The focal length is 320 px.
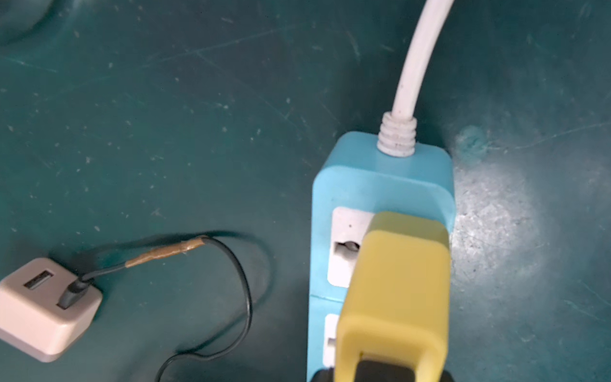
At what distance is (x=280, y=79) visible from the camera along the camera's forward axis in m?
0.134

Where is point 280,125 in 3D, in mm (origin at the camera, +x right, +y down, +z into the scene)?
(-9, -25, 142)

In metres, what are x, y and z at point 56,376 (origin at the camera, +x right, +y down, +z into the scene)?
(-0.192, 0.139, 0.297)

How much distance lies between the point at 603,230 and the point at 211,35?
6.87 inches

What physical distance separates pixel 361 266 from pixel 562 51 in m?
0.096

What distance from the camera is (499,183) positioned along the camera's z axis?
121mm

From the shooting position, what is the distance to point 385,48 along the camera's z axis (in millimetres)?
116

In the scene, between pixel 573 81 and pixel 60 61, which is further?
pixel 60 61

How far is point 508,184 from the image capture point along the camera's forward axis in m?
0.120

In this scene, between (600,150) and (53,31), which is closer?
(600,150)

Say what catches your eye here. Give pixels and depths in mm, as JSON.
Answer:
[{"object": "pink adapter", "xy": [42, 309], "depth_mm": 205}]

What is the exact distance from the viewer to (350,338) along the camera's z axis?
74 mm

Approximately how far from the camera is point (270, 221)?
16.6cm

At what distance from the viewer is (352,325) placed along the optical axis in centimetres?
7.4

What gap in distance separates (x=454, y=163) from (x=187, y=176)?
0.408 ft

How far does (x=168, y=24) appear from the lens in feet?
0.463

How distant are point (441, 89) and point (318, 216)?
0.063 meters

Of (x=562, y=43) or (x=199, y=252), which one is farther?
(x=199, y=252)
